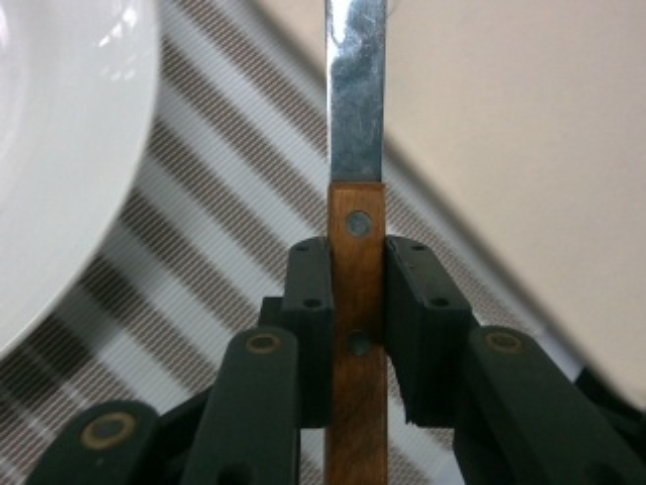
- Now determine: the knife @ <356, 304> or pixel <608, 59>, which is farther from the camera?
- Pixel <608, 59>
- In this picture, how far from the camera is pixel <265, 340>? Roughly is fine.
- Approximately 7cm
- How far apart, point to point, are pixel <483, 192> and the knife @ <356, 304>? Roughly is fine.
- Approximately 11cm
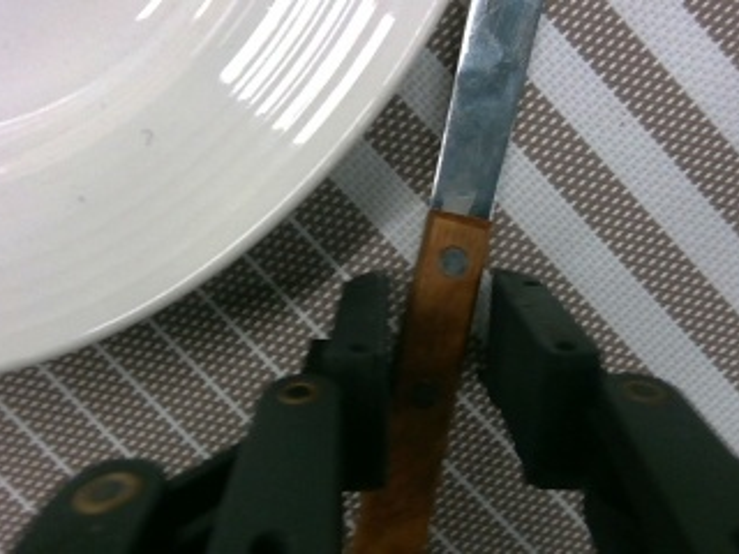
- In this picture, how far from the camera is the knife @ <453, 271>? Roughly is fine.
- Approximately 9cm
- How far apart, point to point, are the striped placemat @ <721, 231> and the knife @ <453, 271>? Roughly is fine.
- Approximately 7cm
